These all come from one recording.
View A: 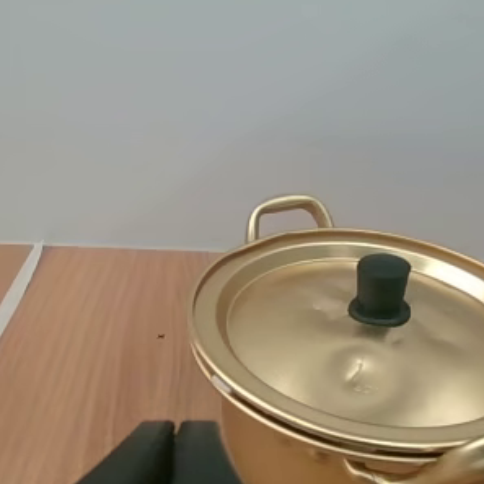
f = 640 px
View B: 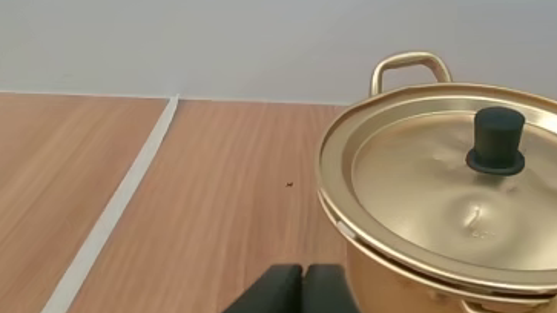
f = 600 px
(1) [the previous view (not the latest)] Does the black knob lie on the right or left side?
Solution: right
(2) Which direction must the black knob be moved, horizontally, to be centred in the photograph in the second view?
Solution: left
